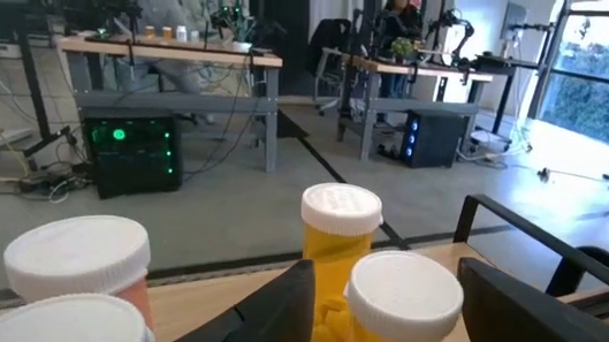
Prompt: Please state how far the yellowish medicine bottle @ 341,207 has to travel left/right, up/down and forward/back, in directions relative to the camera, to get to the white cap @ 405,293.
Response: Right 0.6 inches; down 0.8 inches; back 1.3 inches.

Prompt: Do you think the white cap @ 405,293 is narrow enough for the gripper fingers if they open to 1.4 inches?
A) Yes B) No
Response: A) Yes

